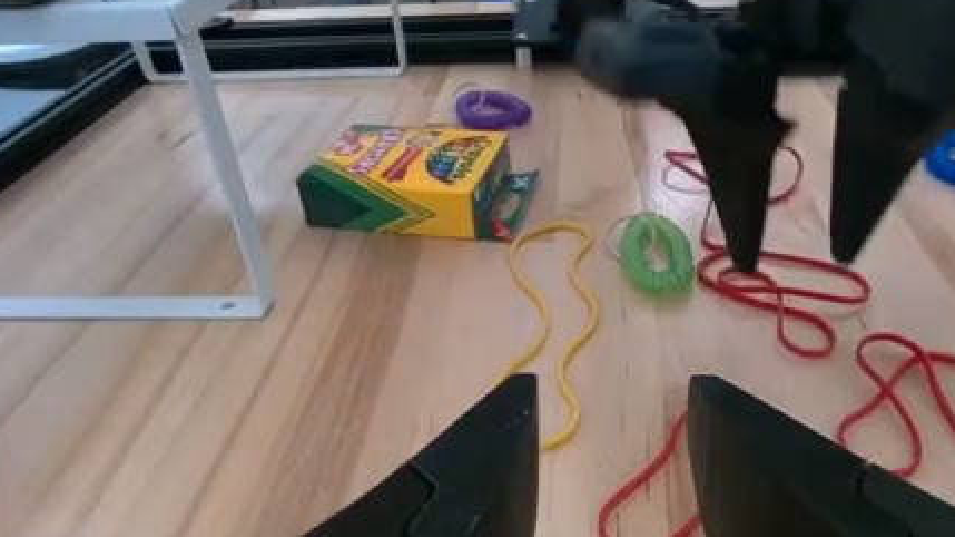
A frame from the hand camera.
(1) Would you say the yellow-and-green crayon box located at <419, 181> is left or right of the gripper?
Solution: Left.
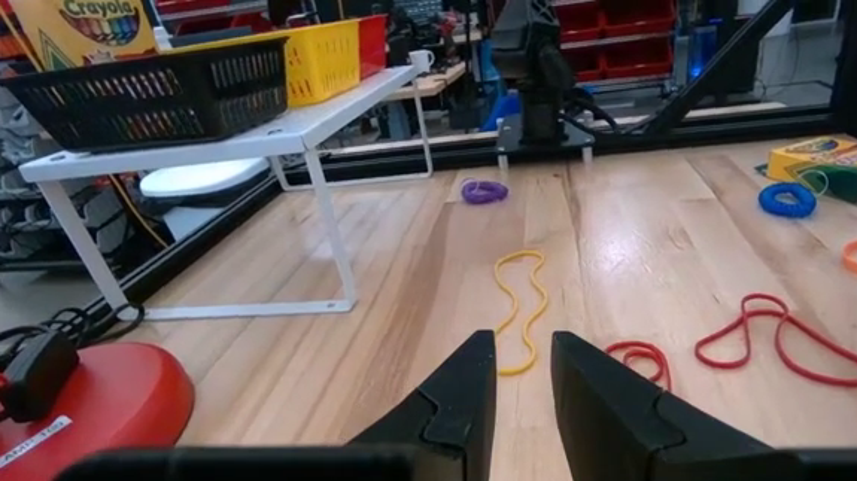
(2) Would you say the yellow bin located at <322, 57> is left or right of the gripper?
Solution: Left.
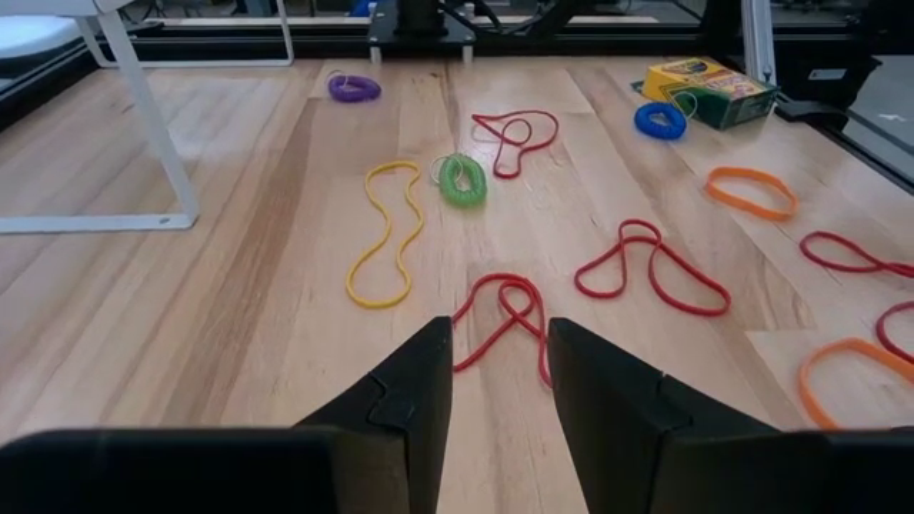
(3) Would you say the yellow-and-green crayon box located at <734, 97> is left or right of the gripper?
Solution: Right.
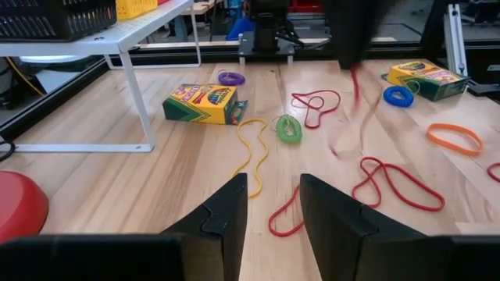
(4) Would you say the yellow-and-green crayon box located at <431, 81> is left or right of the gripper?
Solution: Right.
